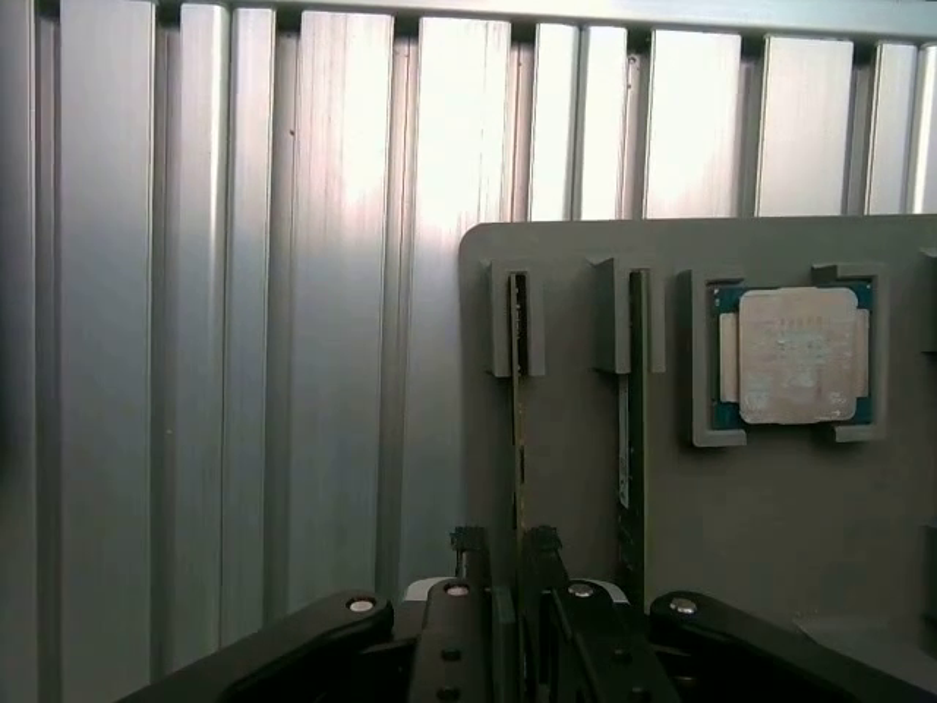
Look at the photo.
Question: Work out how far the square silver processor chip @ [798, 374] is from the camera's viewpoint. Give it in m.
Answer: 0.182 metres.

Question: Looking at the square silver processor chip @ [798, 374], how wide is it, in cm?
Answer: 3.9 centimetres.

